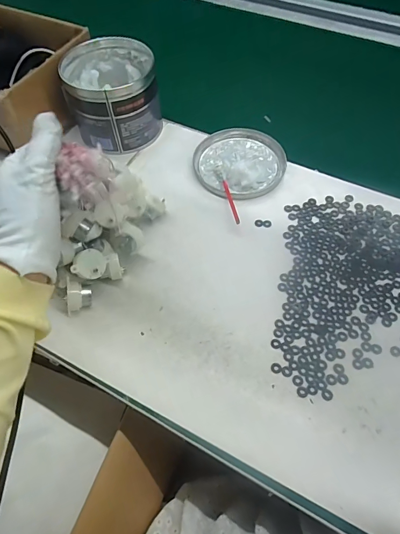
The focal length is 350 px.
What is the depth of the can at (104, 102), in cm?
52.4
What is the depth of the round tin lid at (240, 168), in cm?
51.3
